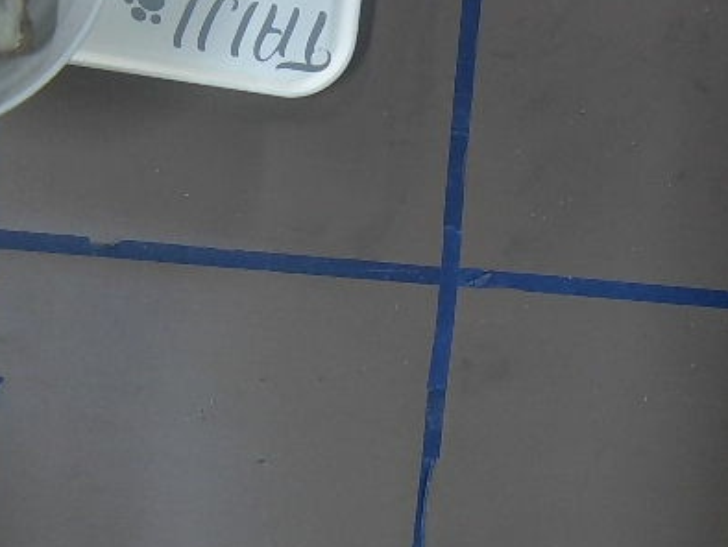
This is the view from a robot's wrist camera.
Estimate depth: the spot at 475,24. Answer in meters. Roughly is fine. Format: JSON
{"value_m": 0.46}
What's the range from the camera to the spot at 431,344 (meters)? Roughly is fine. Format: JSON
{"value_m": 0.47}
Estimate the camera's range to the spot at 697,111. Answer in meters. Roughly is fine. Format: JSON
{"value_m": 0.46}
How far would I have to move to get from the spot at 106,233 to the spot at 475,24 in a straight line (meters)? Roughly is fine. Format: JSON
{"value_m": 0.22}
